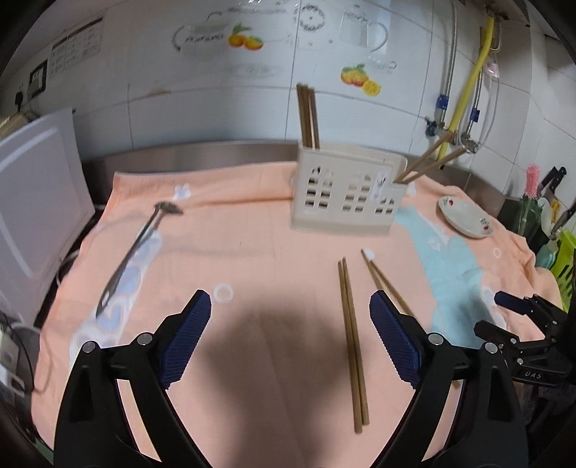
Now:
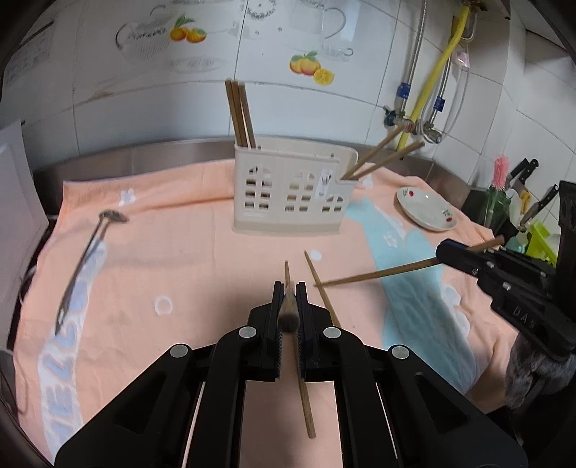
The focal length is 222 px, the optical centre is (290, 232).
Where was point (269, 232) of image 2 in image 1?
[325, 231]
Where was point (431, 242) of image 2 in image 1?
[471, 248]
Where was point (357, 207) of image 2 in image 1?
[403, 214]
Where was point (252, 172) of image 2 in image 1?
[314, 171]
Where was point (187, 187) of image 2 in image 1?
[244, 186]
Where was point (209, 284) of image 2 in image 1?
[270, 275]
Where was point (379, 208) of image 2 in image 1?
[423, 215]
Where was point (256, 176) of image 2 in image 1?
[318, 175]
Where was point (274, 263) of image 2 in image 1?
[333, 259]
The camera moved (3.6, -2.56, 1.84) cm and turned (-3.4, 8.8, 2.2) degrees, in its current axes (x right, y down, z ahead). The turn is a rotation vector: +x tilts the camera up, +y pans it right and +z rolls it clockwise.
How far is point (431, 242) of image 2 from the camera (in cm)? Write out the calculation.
Match in image 1: (471, 248)
Lens distortion: too large to triangulate
Estimated depth: about 43.2 cm
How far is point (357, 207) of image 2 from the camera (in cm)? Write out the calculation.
Match in image 1: (403, 214)
Lens distortion: too large to triangulate
Estimated depth: about 48.8 cm
